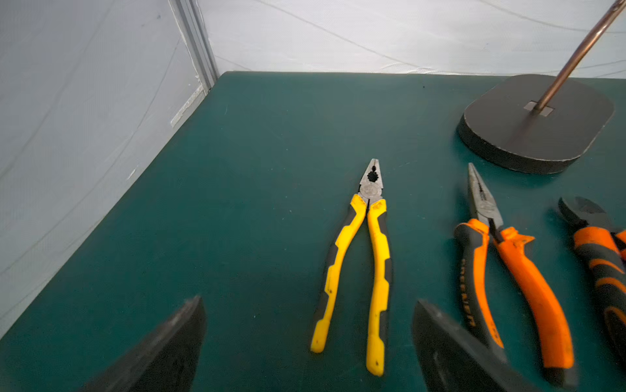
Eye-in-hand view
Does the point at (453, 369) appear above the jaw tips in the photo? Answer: No
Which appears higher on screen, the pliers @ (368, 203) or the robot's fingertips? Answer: The pliers @ (368, 203)
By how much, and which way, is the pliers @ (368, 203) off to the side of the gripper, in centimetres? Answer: Right by 5.6cm
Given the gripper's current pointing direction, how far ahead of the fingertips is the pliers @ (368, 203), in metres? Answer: ~0.117m
